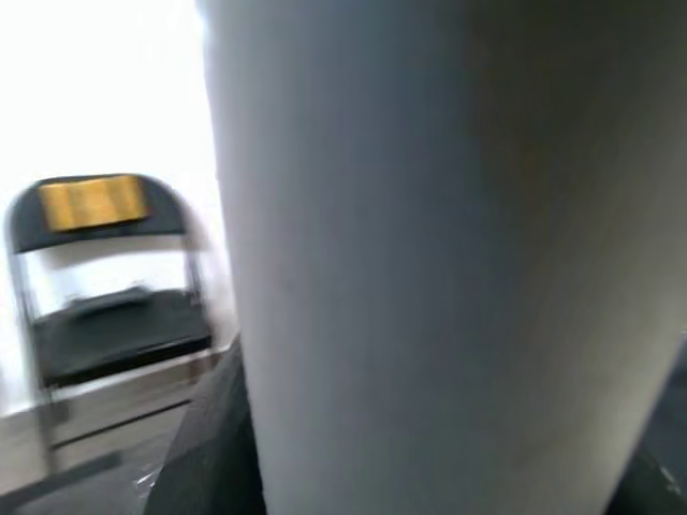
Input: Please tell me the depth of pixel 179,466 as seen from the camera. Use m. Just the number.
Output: 0.061
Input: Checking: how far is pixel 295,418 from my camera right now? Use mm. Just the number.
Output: 61
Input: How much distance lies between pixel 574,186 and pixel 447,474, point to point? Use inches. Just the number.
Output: 1.6
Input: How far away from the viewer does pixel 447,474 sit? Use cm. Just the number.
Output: 5.8
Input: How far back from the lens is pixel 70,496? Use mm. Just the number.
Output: 223
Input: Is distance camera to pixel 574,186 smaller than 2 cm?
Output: Nope.
